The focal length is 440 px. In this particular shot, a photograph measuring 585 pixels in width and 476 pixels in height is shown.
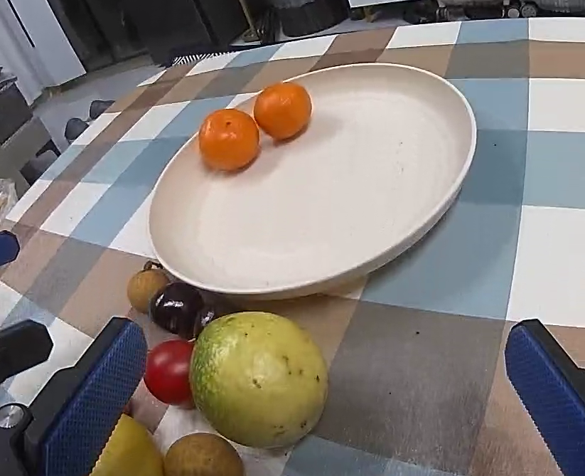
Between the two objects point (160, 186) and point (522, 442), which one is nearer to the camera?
point (522, 442)

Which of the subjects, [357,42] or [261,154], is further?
[357,42]

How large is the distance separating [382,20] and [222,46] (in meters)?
0.894

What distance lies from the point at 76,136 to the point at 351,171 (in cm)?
219.0

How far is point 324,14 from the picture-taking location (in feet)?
6.157

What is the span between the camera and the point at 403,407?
0.168 meters

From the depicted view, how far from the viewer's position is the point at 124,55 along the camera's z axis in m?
2.732

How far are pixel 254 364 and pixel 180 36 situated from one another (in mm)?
2460

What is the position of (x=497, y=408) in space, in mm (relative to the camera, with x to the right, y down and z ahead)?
(80, 70, 150)

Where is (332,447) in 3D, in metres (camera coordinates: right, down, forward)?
(0.015, 0.088, 0.167)

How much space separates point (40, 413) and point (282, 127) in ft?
0.921

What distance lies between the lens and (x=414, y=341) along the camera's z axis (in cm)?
18.7

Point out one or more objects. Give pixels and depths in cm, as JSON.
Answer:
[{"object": "yellow fruit", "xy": [124, 475], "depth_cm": 14.6}, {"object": "large green-yellow fruit", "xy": [260, 376], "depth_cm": 15.0}]

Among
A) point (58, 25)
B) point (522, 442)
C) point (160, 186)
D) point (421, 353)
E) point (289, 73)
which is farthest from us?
point (58, 25)

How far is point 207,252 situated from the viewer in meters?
0.277

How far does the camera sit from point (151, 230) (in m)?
0.269

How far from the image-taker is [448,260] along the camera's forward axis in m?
0.209

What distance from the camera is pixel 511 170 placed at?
0.232m
